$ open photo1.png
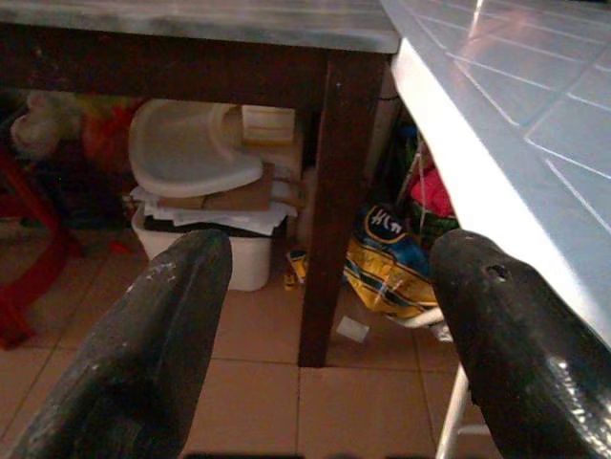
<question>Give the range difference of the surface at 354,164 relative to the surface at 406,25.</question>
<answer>8.8cm</answer>
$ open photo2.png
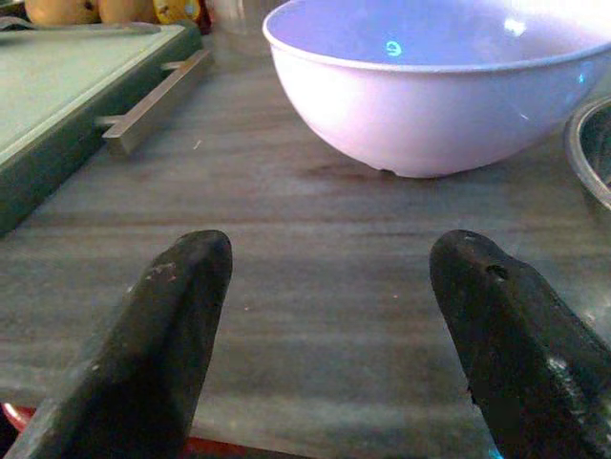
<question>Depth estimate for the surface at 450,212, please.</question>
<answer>16.0cm</answer>
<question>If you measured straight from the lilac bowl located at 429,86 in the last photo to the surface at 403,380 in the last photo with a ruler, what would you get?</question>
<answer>8.7cm</answer>
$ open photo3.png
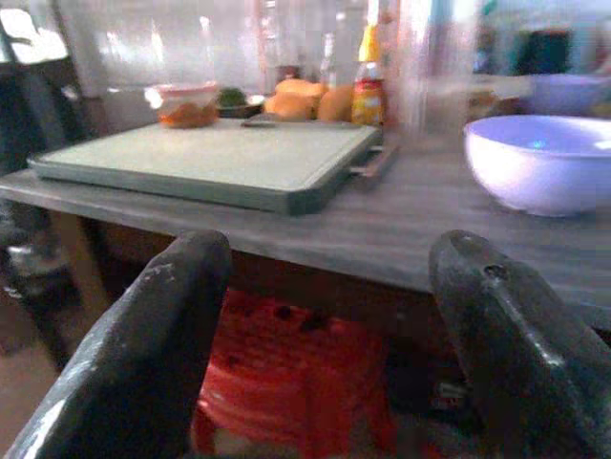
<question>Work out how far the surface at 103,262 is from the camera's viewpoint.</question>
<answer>49.1cm</answer>
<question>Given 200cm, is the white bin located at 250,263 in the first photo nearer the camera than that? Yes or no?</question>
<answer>yes</answer>
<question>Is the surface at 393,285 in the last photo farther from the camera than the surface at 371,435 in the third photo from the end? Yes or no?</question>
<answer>no</answer>
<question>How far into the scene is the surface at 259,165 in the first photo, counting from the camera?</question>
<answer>89.4cm</answer>
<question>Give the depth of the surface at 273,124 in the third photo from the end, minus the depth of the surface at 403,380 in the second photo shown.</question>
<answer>82.2cm</answer>
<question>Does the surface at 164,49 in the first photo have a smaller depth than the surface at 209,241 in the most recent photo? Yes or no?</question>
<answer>no</answer>
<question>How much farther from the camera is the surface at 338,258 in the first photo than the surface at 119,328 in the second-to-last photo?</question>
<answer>55.6cm</answer>
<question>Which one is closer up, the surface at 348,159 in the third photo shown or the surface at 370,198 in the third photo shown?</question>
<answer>the surface at 370,198 in the third photo shown</answer>
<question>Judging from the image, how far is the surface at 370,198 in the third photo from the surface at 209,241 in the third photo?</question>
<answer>28.0cm</answer>
